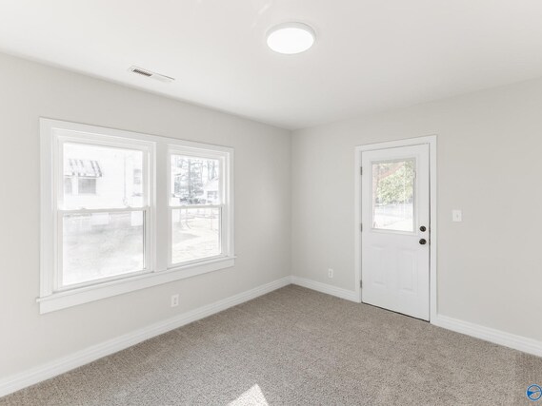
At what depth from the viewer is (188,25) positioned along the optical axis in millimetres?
1754

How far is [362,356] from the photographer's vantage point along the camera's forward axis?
8.16 feet

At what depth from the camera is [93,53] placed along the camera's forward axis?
212 centimetres

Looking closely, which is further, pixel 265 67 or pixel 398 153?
pixel 398 153

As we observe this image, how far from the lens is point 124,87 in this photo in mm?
2713

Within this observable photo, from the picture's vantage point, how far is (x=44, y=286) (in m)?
2.29

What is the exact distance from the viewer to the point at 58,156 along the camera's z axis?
2.40 meters

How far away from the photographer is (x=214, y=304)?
136 inches

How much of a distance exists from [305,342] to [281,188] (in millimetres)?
2265

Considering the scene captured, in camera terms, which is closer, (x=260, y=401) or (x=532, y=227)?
(x=260, y=401)

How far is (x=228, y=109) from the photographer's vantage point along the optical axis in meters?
3.42

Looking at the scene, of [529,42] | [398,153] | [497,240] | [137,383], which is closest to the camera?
[529,42]

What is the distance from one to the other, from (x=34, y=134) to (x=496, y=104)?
13.2ft

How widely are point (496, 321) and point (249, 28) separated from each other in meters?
3.35

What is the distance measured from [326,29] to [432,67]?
1.08m

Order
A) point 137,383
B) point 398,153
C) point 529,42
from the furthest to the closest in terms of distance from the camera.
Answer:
point 398,153
point 137,383
point 529,42

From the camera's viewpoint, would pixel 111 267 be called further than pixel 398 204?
No

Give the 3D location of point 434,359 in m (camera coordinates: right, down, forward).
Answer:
(1.43, 1.36, 2.40)

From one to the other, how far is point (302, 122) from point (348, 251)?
1.91 metres

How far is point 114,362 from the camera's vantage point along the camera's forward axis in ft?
8.12

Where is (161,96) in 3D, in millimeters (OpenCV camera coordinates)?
(-1128, -1104, 2970)

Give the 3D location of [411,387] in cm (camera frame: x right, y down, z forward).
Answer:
(106, 138, 207)

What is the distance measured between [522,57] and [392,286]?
255 centimetres
